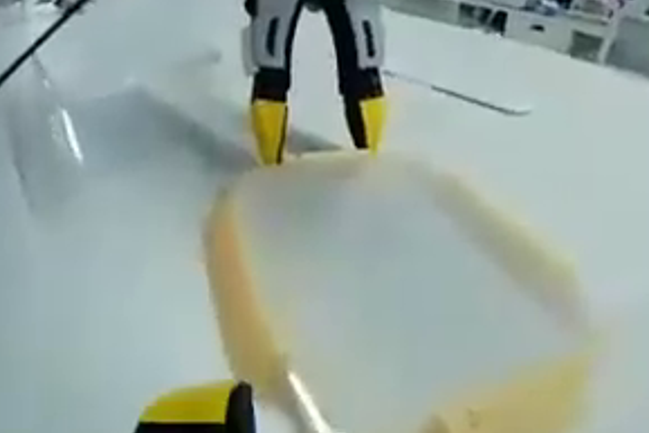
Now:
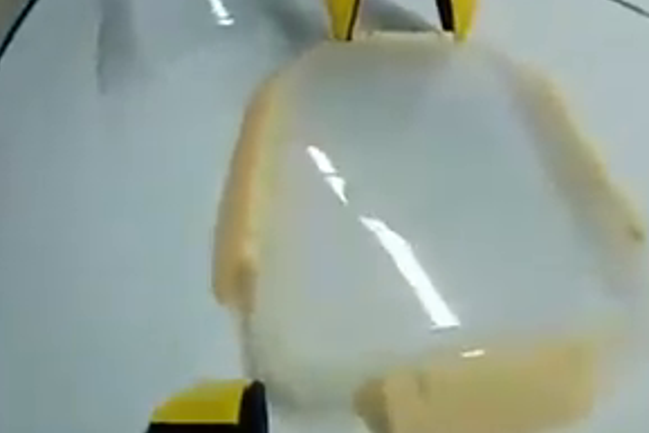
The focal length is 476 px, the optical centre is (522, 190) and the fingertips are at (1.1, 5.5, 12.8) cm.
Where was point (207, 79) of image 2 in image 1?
[150, 208]
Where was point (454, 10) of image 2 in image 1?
[366, 128]
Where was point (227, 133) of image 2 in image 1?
[192, 256]
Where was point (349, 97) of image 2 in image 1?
[298, 214]
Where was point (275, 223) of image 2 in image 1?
[286, 325]
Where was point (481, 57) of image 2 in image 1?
[396, 166]
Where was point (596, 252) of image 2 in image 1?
[547, 307]
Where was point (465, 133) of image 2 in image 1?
[412, 232]
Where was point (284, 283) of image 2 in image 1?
[316, 369]
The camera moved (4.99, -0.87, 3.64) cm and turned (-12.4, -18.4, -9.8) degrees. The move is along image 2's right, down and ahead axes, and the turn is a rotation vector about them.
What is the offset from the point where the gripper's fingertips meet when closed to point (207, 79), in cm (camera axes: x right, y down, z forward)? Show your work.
Same point in image 1: (150, 208)
Lens distortion: too large to triangulate
Depth: about 21.9 cm
Right of the camera: about -17.7 cm
Down from the camera: about -6.2 cm
Offset = (right, down, depth) - fingertips = (-17.7, -6.2, 21.9) - (1.1, 5.5, 12.8) = (-18.8, -11.7, 9.1) cm
Between the fingers? no
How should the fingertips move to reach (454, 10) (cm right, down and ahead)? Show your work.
Same point in image 1: (366, 128)
Lens distortion: small
Corrected for the turn = (366, 128) rotated by (12.4, 18.4, 9.8) degrees = (542, 10)
Shift in x = 542 - 454 = 88 px
Pixels from centre = 542 - 522 = 20 px
Depth = (focal length * move right - pixels from centre * move ahead) / shift = (476 * 4.99 - 20 * 3.64) / 88 = (2375.24 - 72.8) / 88 = 2302.44 / 88 = 26.2 cm
Right of the camera: about -3.9 cm
Down from the camera: about -10.6 cm
Offset = (right, down, depth) - fingertips = (-3.9, -10.6, 26.2) - (1.1, 5.5, 12.8) = (-5.0, -16.1, 13.4) cm
Between the fingers? no
